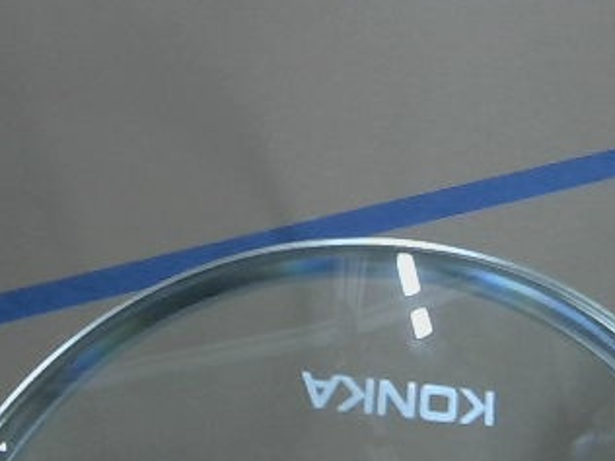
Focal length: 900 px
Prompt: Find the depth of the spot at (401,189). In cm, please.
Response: approx. 31.5 centimeters

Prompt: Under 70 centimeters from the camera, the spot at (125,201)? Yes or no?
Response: yes

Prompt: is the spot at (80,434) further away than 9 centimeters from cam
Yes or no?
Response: yes

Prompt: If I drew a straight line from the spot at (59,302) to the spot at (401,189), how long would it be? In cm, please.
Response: approx. 12.3 centimeters

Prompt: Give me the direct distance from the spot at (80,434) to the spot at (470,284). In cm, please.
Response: approx. 10.0 centimeters

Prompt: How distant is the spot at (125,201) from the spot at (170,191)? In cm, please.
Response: approx. 1.5 centimeters

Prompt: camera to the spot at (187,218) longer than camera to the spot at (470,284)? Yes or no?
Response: yes

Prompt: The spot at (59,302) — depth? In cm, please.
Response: approx. 30.6 centimeters

